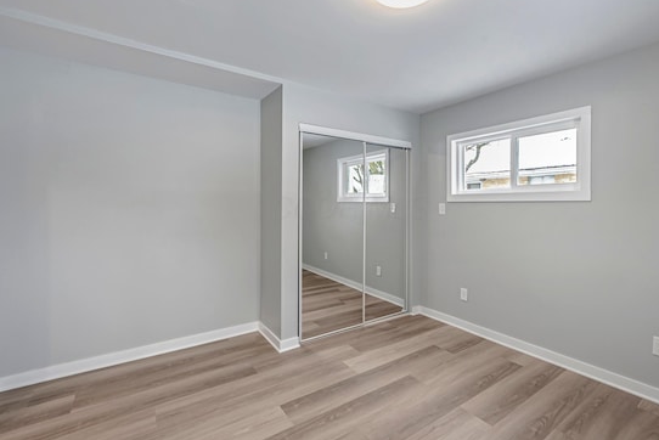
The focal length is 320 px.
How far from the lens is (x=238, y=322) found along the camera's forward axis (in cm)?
323

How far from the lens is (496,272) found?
115 inches

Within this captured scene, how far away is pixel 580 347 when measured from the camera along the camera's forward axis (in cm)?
237

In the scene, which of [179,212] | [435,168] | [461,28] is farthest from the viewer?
[435,168]

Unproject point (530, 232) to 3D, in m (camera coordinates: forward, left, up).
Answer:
(2.65, -1.76, -0.11)

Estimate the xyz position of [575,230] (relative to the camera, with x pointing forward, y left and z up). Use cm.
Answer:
(236, -194, -8)

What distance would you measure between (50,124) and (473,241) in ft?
12.0

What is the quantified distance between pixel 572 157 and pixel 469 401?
2025 mm

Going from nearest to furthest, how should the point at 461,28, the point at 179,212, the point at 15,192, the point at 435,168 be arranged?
the point at 461,28 < the point at 15,192 < the point at 179,212 < the point at 435,168

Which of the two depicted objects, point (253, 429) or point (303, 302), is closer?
point (253, 429)

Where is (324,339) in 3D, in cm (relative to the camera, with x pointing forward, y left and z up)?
(310, 4, -115)

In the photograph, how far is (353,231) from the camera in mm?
3386

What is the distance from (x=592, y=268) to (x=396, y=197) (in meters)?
1.87

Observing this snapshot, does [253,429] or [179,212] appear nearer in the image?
[253,429]

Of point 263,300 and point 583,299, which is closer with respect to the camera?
point 583,299

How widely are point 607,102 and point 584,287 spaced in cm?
140

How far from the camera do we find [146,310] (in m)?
2.80

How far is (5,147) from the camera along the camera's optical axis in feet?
7.48

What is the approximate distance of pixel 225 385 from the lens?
7.77 ft

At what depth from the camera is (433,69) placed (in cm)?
245

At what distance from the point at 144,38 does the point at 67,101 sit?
85 centimetres

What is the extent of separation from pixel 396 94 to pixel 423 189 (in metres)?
1.17

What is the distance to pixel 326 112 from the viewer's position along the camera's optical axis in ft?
9.86
